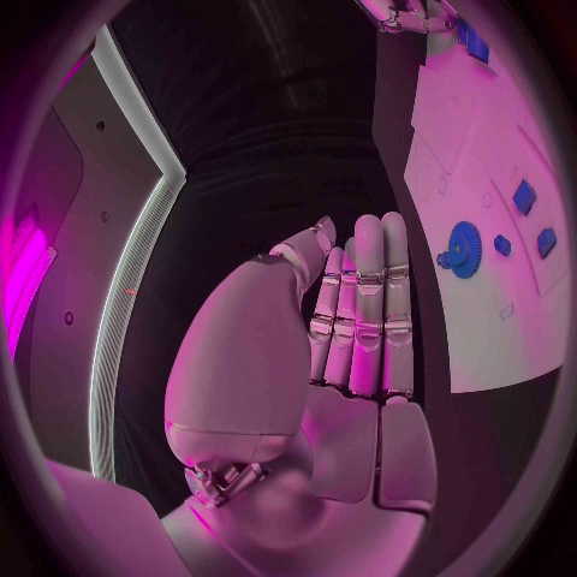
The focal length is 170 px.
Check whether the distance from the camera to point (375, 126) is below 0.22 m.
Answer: no
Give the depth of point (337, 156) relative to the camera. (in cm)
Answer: 90.4 cm
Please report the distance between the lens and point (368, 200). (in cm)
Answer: 76.4 cm
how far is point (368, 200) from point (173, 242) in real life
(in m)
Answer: 1.387 m
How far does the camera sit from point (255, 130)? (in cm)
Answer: 112.1 cm
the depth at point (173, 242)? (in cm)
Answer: 108.6 cm
